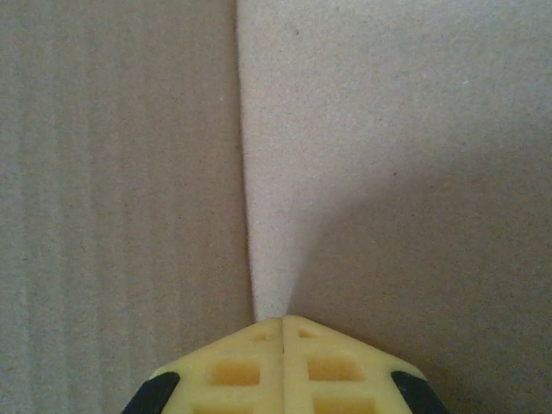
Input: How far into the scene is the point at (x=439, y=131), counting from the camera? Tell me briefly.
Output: Looks like 0.072 metres.
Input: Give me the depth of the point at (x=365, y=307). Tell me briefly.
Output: Roughly 0.083 metres from the viewpoint.
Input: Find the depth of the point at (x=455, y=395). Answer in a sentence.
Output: I'd estimate 0.071 metres.
